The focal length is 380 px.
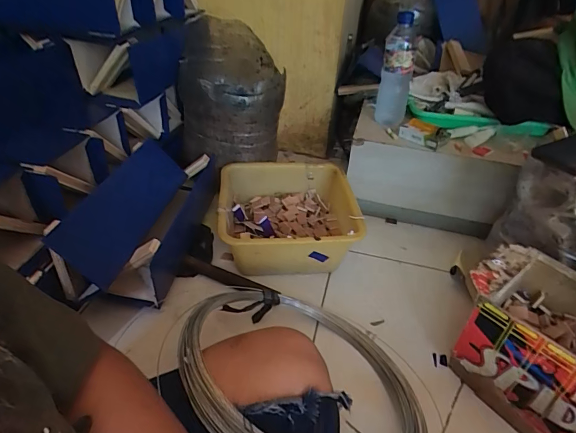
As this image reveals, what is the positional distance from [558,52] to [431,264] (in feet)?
1.708

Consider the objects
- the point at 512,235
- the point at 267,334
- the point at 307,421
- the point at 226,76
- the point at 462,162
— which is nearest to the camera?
the point at 307,421

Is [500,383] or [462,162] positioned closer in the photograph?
[500,383]

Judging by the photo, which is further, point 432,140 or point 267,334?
point 432,140

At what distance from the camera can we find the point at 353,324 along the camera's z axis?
665mm

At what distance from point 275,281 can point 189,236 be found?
7.84 inches

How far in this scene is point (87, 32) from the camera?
0.702m

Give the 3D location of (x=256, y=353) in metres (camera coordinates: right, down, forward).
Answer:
(-0.036, 0.157, 0.439)

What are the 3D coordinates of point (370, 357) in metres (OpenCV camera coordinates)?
(0.134, 0.228, 0.619)

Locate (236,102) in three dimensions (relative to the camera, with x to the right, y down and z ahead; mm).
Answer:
(-101, -225, 757)

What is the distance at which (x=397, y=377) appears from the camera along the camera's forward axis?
1.949 ft

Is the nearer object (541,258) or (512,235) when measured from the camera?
(541,258)

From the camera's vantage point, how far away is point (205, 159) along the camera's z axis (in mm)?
799

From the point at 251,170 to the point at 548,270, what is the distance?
58.8cm

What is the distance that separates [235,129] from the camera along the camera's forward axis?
81.6cm

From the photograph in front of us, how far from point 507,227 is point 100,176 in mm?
753

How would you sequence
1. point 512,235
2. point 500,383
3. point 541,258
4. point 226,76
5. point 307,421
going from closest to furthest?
point 307,421 < point 500,383 < point 541,258 < point 512,235 < point 226,76

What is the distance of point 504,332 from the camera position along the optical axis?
501mm

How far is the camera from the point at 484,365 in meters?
0.546

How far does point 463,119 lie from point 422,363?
0.512 metres

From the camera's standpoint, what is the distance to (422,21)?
128.3 cm

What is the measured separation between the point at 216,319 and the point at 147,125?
463 mm

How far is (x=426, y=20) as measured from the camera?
1.280 m
